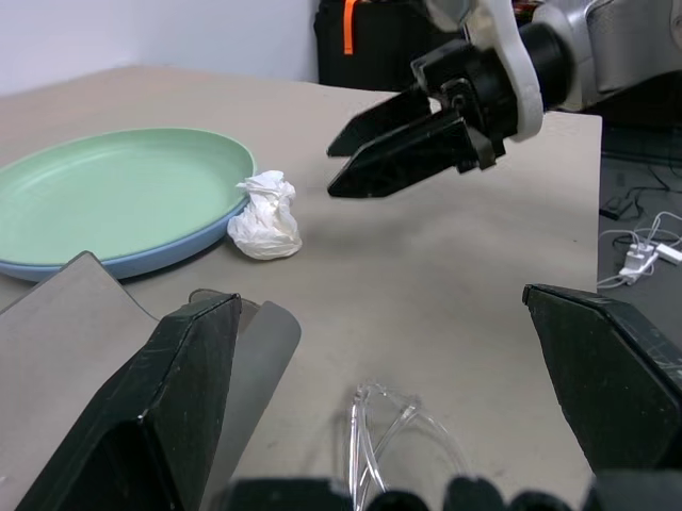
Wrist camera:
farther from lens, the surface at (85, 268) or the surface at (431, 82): the surface at (431, 82)
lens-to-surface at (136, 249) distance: 0.24 m
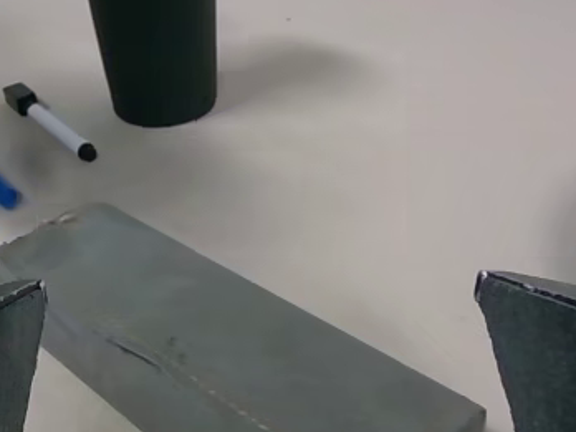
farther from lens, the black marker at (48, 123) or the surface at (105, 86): the surface at (105, 86)
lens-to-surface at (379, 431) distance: 0.15 m
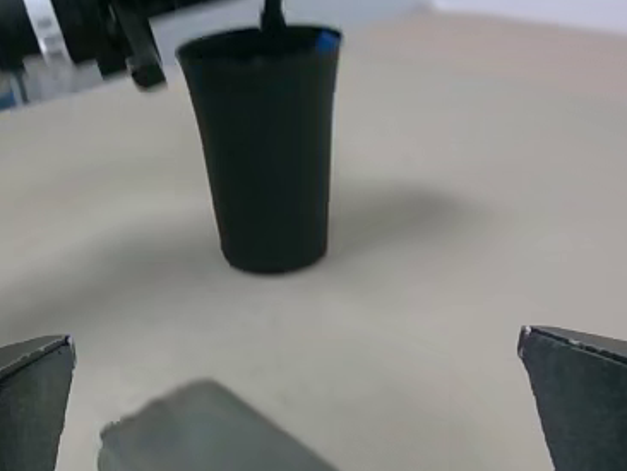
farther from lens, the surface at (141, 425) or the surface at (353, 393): the surface at (353, 393)
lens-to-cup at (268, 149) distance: 0.30 m
